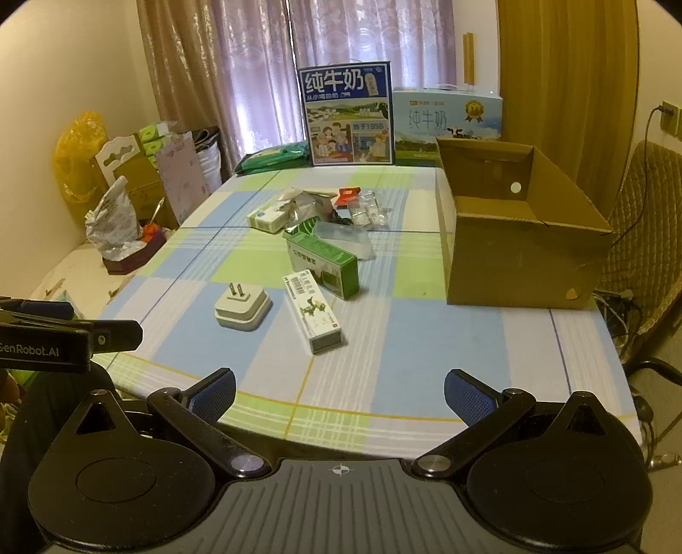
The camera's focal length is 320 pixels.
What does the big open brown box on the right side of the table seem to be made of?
It seems to be made of cardboard.

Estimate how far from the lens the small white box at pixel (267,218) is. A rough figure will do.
58 centimetres

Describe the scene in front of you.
A table with a blue, green and white checked cloth stands in a room with curtains at the back. Small boxes, a plug adapter and some clear packaging lie on it, with an open brown box on the right and two milk cartons at the far end. Your two black gripper fingers show at the bottom of the view.

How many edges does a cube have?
A cube has twelve edges.

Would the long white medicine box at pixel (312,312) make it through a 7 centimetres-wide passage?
yes

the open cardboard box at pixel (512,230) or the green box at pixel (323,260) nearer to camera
the open cardboard box

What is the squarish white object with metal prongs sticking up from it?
A plug adapter

